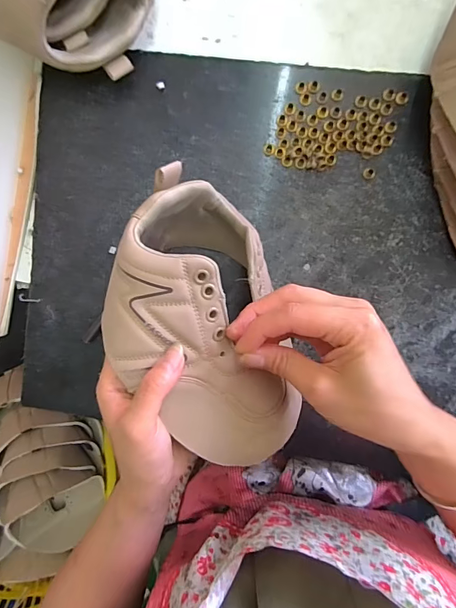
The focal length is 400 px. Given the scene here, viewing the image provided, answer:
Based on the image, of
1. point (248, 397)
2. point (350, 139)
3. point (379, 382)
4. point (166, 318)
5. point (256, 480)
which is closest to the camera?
point (379, 382)

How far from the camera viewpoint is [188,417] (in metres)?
0.261

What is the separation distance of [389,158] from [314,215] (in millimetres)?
76

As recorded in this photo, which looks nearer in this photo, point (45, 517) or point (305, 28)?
point (305, 28)

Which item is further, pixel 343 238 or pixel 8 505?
pixel 8 505

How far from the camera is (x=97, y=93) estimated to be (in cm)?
36.2

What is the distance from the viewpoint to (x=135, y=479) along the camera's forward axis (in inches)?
9.95

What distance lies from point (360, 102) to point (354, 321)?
8.75 inches

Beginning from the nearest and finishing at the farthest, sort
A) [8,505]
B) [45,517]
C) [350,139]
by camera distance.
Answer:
[350,139]
[8,505]
[45,517]

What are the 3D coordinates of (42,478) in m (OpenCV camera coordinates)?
(-0.320, 0.303, 0.641)

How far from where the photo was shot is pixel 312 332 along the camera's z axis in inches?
9.05

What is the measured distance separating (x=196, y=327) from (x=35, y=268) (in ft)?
0.710

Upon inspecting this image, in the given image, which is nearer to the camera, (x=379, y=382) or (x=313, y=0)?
(x=379, y=382)

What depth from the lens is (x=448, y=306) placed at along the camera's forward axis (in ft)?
1.190

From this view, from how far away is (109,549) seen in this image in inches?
10.99

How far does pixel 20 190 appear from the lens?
38.1cm

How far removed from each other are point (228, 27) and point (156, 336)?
0.977 feet

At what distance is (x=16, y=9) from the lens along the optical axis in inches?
11.12

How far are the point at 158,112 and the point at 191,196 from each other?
12.5 cm

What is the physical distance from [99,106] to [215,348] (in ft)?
0.838

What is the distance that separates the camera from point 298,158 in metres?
0.356

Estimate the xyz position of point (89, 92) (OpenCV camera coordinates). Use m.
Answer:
(-0.127, -0.190, 0.361)

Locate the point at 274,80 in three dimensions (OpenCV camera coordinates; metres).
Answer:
(0.038, -0.188, 0.351)
